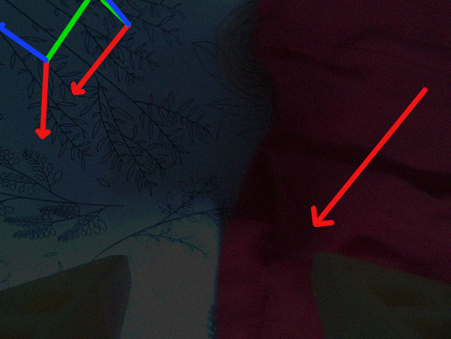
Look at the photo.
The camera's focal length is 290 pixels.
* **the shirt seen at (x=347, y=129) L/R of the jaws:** right
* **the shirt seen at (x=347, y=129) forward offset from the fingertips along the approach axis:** 5 centimetres
